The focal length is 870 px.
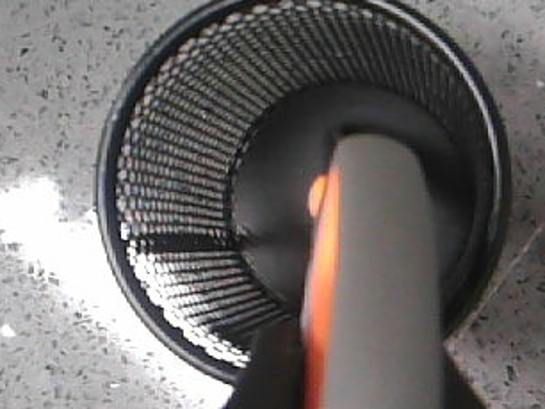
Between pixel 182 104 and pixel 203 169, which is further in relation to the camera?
pixel 203 169

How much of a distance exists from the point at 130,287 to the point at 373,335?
121mm

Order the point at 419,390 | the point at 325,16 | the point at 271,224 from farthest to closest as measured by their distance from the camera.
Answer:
1. the point at 271,224
2. the point at 325,16
3. the point at 419,390

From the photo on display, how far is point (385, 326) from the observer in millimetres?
77

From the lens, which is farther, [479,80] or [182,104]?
[182,104]

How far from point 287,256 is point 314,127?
4.2 centimetres

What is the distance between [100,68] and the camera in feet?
0.976

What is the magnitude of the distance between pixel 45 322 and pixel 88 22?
3.97 inches

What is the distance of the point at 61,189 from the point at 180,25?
12.2 cm

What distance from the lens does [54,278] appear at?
29.6 cm

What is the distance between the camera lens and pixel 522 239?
0.266m

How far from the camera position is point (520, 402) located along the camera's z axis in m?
0.264

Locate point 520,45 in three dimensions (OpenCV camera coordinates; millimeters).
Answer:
(79, -51, 270)

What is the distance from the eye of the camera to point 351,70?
0.255 metres

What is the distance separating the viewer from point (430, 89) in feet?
0.736

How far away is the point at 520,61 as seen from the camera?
27.0cm

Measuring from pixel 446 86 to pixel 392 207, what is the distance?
116 mm

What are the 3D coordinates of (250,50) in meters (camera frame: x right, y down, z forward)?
(-0.006, -0.038, 0.216)

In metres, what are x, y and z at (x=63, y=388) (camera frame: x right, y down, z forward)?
(-0.067, 0.059, 0.294)

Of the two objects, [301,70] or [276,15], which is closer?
[276,15]

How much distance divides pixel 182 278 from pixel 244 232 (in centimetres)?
6.6

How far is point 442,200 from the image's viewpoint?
0.872 ft

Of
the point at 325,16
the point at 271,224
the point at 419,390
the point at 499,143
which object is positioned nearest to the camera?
the point at 419,390
